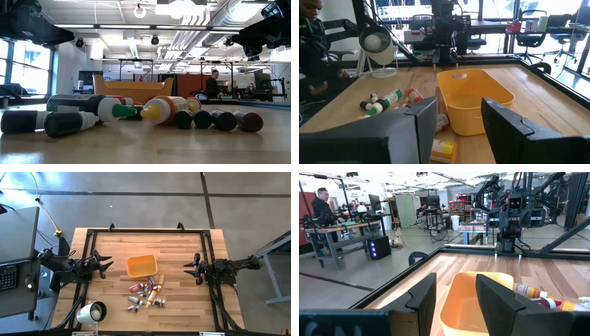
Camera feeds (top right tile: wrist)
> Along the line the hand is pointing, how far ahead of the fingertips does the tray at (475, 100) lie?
31.5 cm
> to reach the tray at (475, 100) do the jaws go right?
yes
